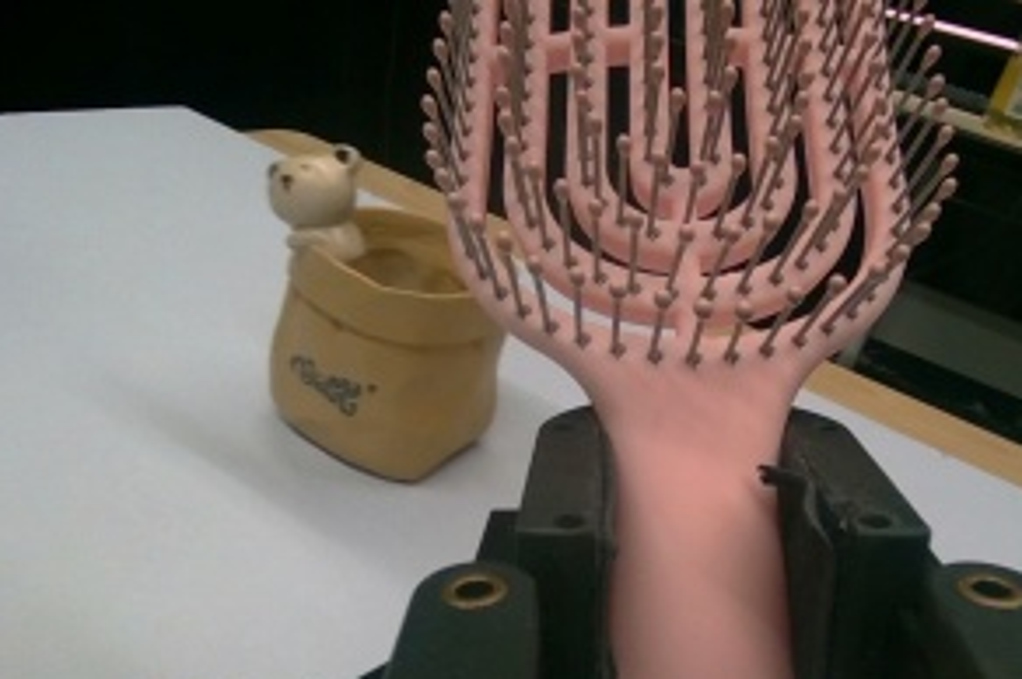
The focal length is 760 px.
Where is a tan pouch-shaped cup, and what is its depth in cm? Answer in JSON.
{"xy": [379, 372], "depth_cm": 25.4}
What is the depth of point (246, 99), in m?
1.235
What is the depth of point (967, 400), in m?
1.930
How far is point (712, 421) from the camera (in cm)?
9.3
